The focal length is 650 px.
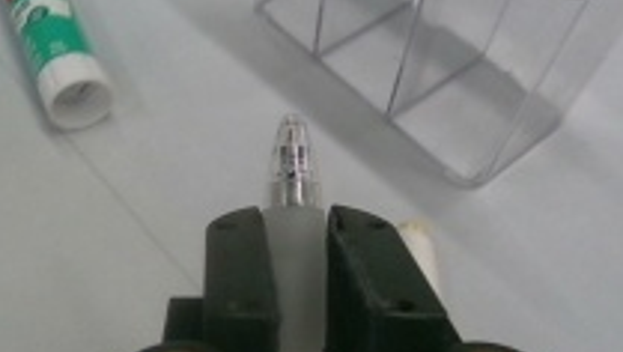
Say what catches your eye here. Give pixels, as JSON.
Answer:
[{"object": "clear pen", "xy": [290, 174]}]

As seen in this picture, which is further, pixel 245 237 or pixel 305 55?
pixel 305 55

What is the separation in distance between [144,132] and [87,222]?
43mm

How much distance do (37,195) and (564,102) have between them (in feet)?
0.622

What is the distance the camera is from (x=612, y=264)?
9.05 inches

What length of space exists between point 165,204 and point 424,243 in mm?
90

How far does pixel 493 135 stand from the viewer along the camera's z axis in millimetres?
222

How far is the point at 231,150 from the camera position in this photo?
24.2 cm

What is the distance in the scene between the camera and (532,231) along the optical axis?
0.770 ft

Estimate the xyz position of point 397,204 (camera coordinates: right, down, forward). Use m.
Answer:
(0.030, 0.010, 0.236)

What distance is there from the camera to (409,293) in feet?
0.253

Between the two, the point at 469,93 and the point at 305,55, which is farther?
the point at 305,55

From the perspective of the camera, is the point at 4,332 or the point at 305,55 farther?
the point at 305,55

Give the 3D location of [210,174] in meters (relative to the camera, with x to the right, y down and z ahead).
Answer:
(-0.037, 0.000, 0.235)

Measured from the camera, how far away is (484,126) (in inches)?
8.69

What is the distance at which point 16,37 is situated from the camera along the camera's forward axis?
0.267 metres

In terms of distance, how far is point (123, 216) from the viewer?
22.1 cm

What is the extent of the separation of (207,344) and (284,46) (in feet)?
0.711
